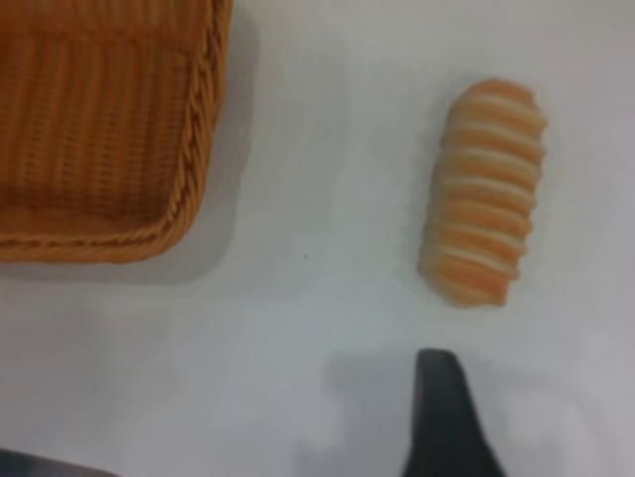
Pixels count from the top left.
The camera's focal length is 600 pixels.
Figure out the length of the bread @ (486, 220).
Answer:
In real life, the bread @ (486, 220) is about 14.4 centimetres long.
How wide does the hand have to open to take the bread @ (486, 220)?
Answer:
Measured across, the bread @ (486, 220) comes to 6.2 centimetres.
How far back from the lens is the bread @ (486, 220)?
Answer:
The bread @ (486, 220) sits 34.9 centimetres from the camera.
